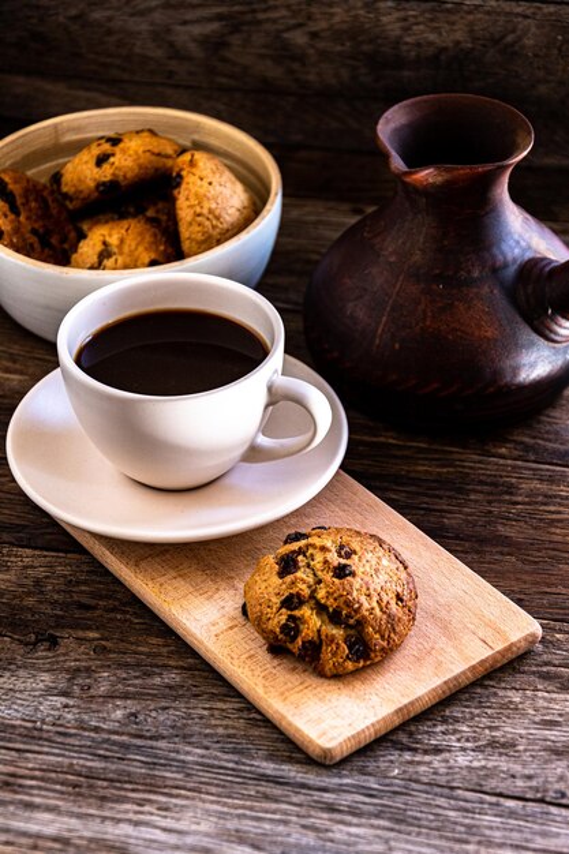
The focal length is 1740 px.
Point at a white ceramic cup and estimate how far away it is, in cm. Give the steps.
Position in the image: (186, 418)
Opposite edges: (57, 341), (322, 437)
Size in the image = √((322 - 57)² + (437 - 341)²) = 282 px
Physical size ≈ 12.2 cm
Distance from the camera = focal length × physical size / size in the image = 1740 × 12.2 / 282 = 75.3 cm
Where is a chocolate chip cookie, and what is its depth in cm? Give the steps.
Position in the image: (333, 599)
Opposite edges: (244, 591), (415, 606)
Size in the image = √((415 - 244)² + (606 - 591)²) = 172 px
Physical size ≈ 6.9 cm
Distance from the camera = focal length × physical size / size in the image = 1740 × 6.9 / 172 = 69.8 cm
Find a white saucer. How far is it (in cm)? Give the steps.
Position in the image: (149, 509)
Opposite edges: (12, 471), (332, 476)
Size in the image = √((332 - 12)² + (476 - 471)²) = 320 px
Physical size ≈ 14.1 cm
Distance from the camera = focal length × physical size / size in the image = 1740 × 14.1 / 320 = 76.7 cm
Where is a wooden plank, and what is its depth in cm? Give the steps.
Position in the image: (294, 689)
Opposite edges: (64, 525), (531, 644)
Size in the image = √((531 - 64)² + (644 - 525)²) = 482 px
Physical size ≈ 19.9 cm
Distance from the camera = focal length × physical size / size in the image = 1740 × 19.9 / 482 = 71.8 cm
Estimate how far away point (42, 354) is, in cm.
89.8
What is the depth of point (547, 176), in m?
1.05
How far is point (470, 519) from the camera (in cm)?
79.7
